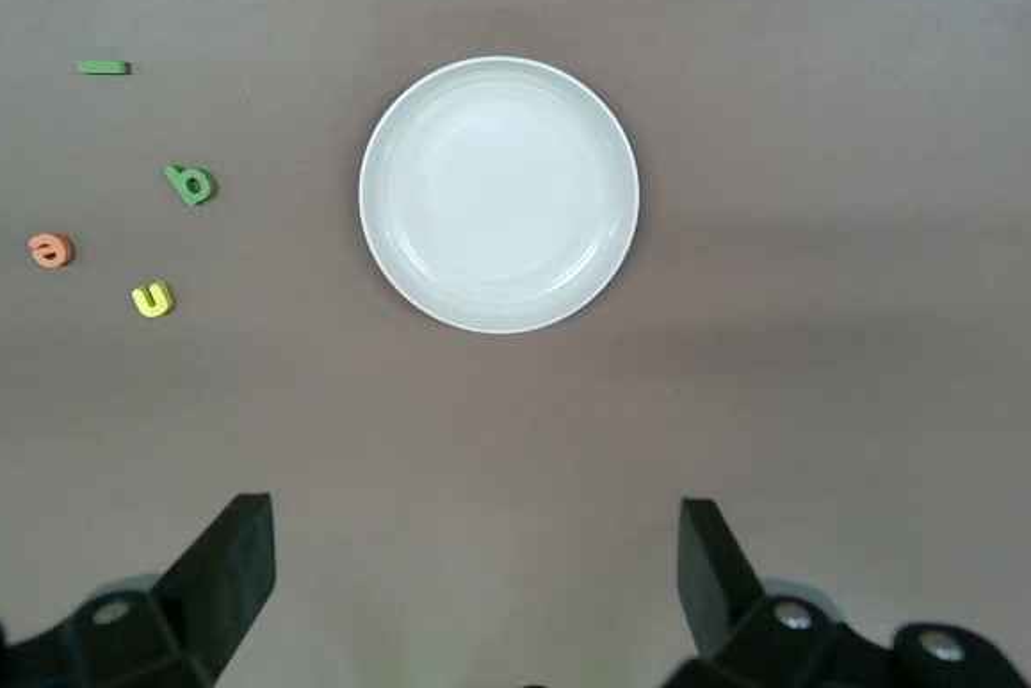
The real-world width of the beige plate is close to 19.7 centimeters.
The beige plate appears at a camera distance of 50.6 centimeters.
